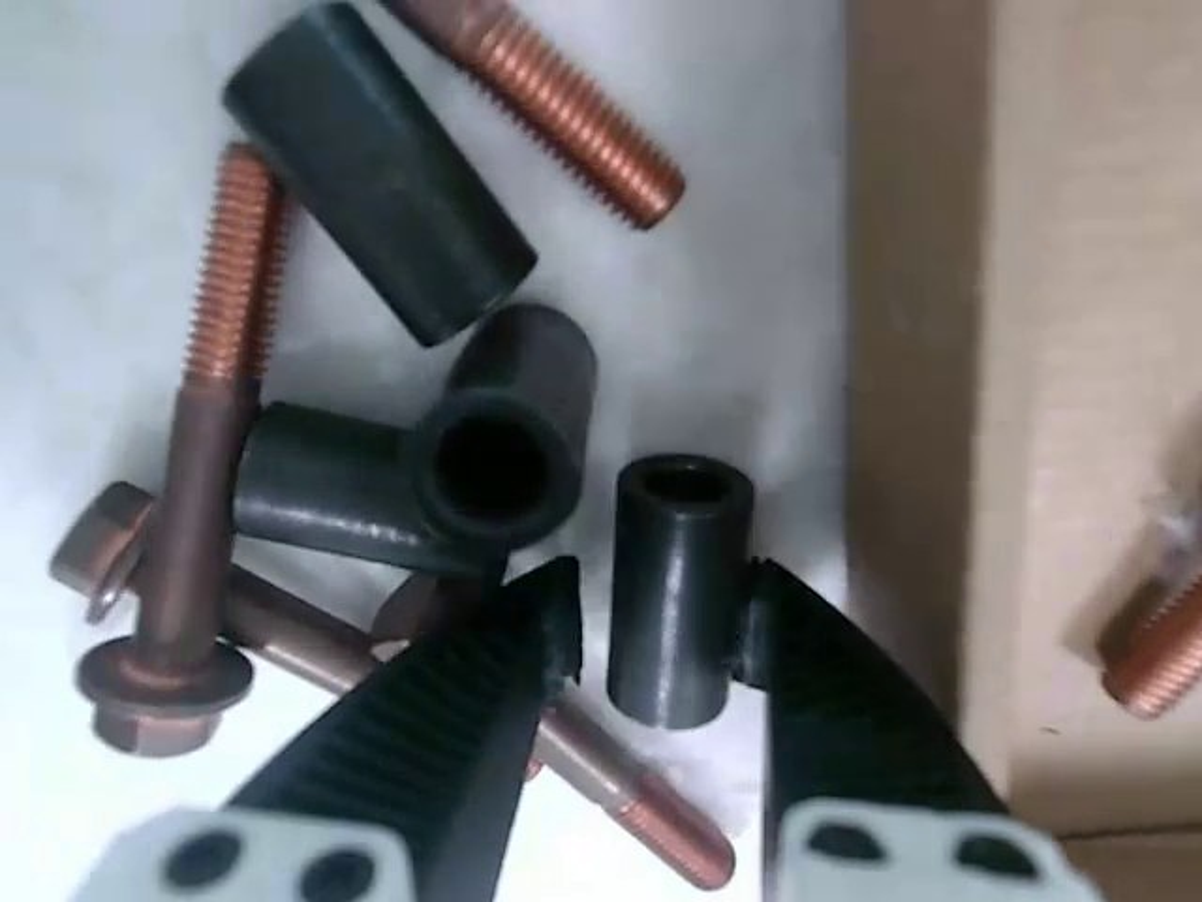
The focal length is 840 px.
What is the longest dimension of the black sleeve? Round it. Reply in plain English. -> That's around 4 cm.
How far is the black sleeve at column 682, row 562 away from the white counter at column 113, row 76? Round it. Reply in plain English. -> Just about 9 cm.
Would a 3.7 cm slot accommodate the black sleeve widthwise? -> Yes.
